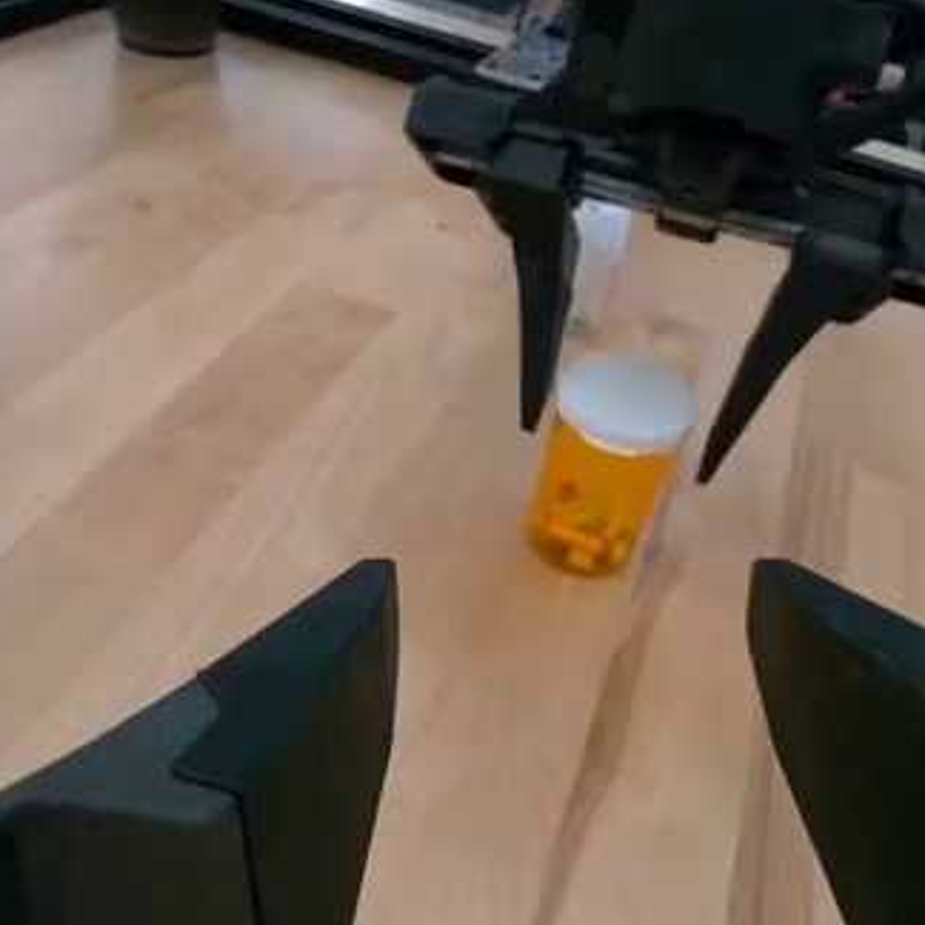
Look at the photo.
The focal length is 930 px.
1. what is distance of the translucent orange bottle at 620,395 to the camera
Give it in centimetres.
Depth: 29.4 cm.
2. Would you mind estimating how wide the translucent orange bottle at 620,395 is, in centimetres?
That'd be about 4.0 cm.
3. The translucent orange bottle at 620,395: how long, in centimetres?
About 7.6 cm, I think.
